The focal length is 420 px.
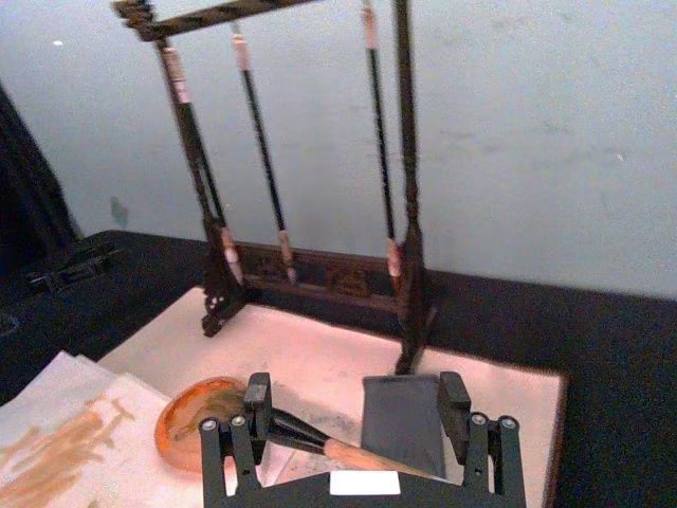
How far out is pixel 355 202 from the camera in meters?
0.583

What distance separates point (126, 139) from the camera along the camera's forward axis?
2.508 feet

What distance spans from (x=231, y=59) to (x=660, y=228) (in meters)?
0.550

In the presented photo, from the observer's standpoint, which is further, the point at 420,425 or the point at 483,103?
the point at 483,103

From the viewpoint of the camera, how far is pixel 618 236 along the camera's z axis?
17.37 inches

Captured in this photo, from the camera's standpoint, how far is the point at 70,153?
87.9cm

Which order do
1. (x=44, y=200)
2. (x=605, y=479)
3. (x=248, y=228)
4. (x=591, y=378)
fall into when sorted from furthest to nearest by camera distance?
(x=44, y=200)
(x=248, y=228)
(x=591, y=378)
(x=605, y=479)

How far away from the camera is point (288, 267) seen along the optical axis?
448 millimetres

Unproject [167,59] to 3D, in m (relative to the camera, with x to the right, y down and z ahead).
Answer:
(-0.160, -0.185, 0.394)

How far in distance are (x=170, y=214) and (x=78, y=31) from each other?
0.335 m

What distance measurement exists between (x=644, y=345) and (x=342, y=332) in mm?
299

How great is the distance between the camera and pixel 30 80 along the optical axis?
0.816 m

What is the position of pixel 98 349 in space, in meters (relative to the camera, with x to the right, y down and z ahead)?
(-0.306, 0.123, 0.534)

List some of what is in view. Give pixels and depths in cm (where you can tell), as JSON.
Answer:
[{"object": "grey block", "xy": [397, 406], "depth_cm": 31.9}, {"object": "handle", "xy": [365, 457]}]

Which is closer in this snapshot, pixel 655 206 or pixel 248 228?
pixel 655 206

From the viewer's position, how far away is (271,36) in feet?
1.712

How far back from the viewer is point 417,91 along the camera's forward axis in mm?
469

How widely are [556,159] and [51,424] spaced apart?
0.590m
